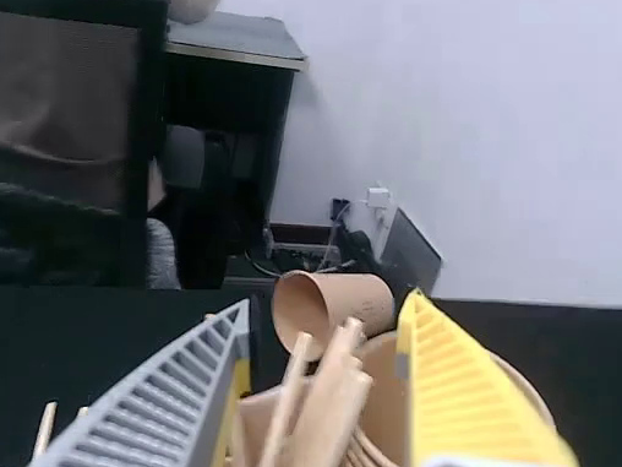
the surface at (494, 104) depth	3.4 feet
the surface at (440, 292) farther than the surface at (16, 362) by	2.6 feet
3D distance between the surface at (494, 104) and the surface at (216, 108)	2.3 feet
